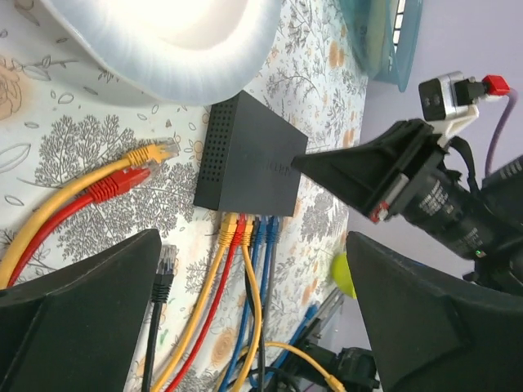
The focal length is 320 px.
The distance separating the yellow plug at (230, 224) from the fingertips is 14 cm.
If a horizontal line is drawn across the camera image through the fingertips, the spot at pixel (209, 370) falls below it.
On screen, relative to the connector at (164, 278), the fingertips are higher.
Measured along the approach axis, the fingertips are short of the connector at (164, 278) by 2 cm.
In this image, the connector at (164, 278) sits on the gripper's left.
